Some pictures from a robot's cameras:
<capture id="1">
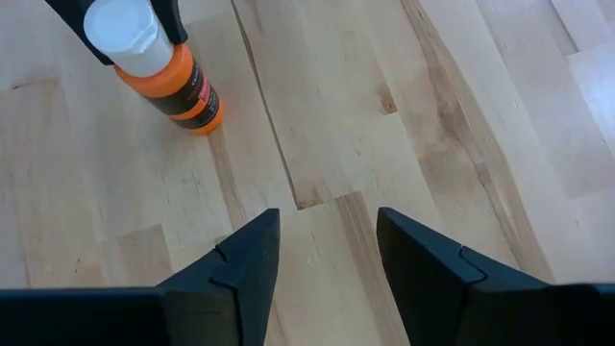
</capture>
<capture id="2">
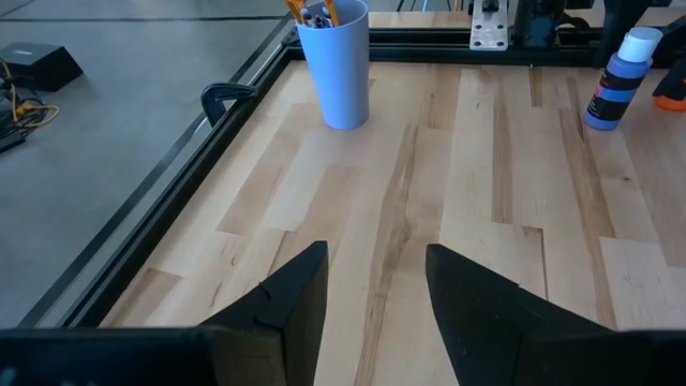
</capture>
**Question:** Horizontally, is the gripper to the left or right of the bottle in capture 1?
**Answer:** Right

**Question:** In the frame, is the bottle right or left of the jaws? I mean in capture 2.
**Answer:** Right

